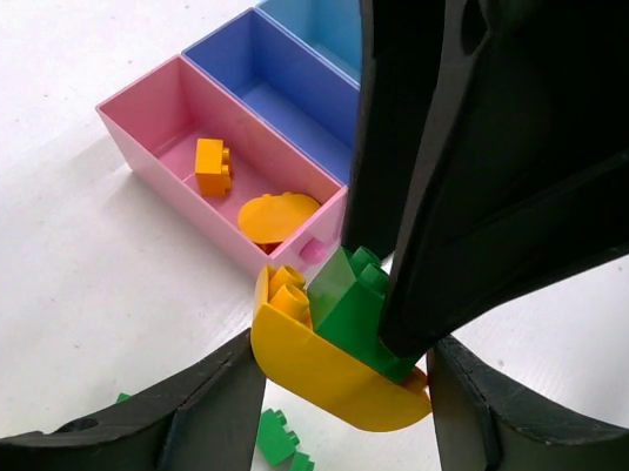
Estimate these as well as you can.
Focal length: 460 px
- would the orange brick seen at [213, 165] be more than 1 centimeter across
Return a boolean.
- True
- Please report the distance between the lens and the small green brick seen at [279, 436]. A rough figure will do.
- 29 centimeters
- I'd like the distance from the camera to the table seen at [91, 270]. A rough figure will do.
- 34 centimeters
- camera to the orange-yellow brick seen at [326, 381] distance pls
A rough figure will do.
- 13 centimeters
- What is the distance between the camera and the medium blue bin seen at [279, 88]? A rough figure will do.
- 41 centimeters
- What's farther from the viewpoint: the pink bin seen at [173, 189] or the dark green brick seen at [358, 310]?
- The pink bin
